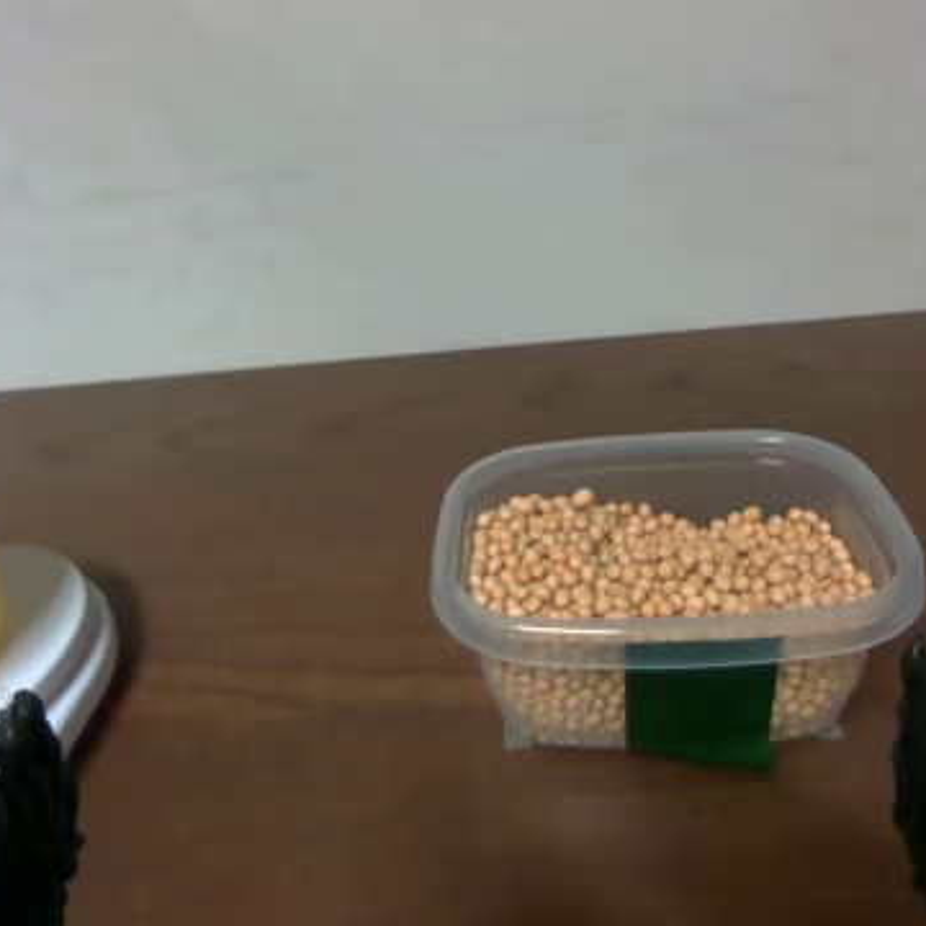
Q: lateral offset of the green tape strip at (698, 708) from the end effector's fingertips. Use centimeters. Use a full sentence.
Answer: The horizontal offset in the image from the tool tip to the green tape strip at (698, 708) is 7.9 centimeters to the right.
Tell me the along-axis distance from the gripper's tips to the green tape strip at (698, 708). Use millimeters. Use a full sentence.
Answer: Ignoring sideways offset, the green tape strip at (698, 708) is ahead of the fingertips along the gripper's axis by 142 millimeters.
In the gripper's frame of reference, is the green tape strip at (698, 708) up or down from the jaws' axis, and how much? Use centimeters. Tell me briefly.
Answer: Move the gripper 11.6 centimeters down.
